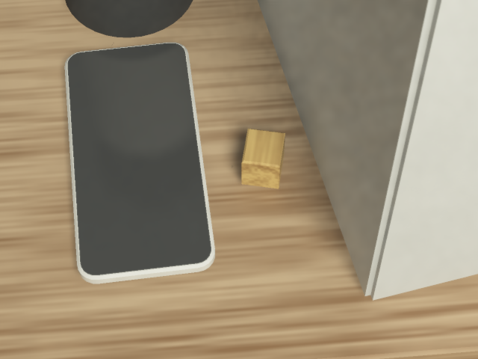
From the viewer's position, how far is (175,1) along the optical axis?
2.335 feet

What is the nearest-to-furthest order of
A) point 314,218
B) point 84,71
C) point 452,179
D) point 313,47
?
point 452,179 → point 313,47 → point 314,218 → point 84,71

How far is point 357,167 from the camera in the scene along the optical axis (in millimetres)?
574

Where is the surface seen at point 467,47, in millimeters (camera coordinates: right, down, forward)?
(89, -51, 437)

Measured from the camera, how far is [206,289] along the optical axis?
62.7cm

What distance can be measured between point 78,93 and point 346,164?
0.18 m

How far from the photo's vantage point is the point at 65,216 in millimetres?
651

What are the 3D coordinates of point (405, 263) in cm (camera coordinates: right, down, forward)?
(8.8, 4.4, 59.3)

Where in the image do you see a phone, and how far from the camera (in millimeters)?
[137,164], 660 millimeters

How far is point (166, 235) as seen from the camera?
0.64 metres

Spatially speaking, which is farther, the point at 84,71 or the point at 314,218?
the point at 84,71

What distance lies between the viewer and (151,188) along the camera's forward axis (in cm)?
65.1

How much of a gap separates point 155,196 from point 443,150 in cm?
20.4

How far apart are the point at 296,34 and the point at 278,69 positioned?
0.216ft

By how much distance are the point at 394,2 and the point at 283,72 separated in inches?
10.13

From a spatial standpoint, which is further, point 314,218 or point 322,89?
point 314,218

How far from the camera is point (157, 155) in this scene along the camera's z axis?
2.176ft

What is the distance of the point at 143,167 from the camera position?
0.66 m
